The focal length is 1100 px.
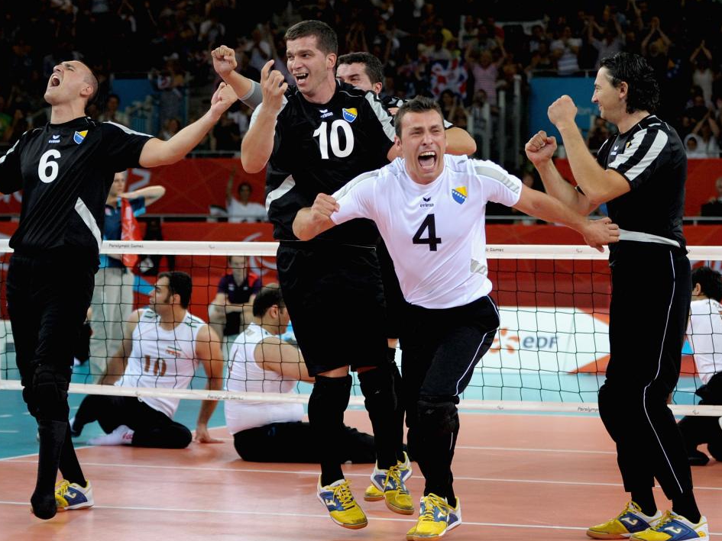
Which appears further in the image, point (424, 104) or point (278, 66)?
point (278, 66)

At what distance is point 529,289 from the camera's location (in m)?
14.1

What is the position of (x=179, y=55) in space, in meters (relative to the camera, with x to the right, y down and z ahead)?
(-3.37, -3.99, 20.49)

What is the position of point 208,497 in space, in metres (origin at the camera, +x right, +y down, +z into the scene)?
(-0.89, 1.33, 6.45)

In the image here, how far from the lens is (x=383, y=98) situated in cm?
593

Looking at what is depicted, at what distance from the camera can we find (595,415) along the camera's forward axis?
10.2 m

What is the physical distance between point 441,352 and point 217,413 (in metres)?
5.84

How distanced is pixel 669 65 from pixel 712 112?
109 cm

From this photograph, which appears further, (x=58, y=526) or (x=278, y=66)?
(x=278, y=66)

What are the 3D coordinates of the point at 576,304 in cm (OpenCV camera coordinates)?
(266, 42, 1349)

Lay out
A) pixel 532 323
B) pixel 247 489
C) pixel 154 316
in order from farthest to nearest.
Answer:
1. pixel 532 323
2. pixel 154 316
3. pixel 247 489

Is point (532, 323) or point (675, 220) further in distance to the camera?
point (532, 323)

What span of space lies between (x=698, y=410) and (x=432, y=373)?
290 cm

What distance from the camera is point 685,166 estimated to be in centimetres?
508

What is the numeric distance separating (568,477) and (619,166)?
9.43 feet

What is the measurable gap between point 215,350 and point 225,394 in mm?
1071

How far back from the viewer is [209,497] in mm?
6449

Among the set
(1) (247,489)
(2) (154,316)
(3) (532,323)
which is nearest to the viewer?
(1) (247,489)

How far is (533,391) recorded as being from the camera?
11.2 metres

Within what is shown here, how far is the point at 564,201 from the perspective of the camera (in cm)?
521

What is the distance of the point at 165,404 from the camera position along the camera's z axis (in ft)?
28.1

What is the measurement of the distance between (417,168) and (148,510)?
2.47 meters

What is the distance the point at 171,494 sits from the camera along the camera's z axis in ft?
21.5
